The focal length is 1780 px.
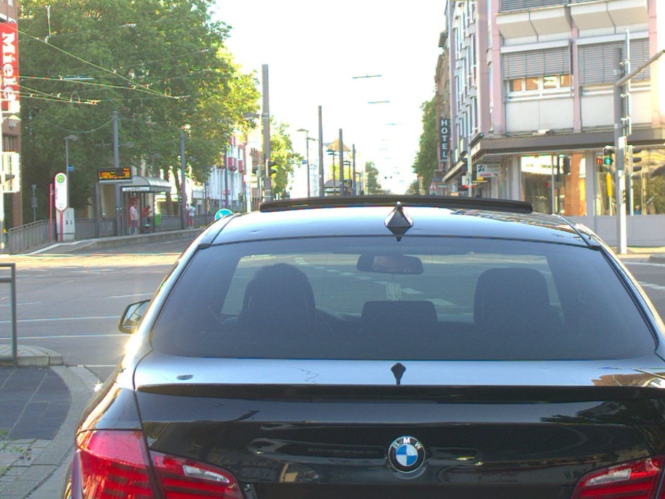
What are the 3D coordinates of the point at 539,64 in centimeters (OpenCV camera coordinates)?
(699, -622, 6006)

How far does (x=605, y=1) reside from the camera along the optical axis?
5752 centimetres

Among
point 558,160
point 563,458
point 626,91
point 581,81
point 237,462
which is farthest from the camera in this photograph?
point 558,160

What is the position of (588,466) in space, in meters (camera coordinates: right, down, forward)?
(0.56, 0.47, 3.90)

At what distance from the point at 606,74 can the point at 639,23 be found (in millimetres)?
2058

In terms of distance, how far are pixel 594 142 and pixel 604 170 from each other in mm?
1402

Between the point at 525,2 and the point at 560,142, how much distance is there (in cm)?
511

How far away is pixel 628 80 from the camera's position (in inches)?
2268

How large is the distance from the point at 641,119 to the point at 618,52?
4.19 m

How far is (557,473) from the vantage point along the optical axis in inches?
156

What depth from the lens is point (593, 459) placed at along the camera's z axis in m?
3.85

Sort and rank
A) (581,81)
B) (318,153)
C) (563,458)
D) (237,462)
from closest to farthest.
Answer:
1. (563,458)
2. (237,462)
3. (581,81)
4. (318,153)

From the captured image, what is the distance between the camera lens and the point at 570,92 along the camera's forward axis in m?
59.3

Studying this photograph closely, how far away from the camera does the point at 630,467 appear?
3893mm

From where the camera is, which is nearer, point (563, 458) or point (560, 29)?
point (563, 458)

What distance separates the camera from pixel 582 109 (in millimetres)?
58920

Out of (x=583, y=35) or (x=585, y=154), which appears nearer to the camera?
(x=583, y=35)

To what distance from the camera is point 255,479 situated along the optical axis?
3.78m

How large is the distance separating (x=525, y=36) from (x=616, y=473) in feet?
189

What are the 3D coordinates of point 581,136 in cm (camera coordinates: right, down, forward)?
(819, -368, 5842)

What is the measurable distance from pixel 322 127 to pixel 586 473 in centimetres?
7249

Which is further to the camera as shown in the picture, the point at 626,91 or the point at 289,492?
the point at 626,91

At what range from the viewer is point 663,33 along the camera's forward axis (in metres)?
56.2
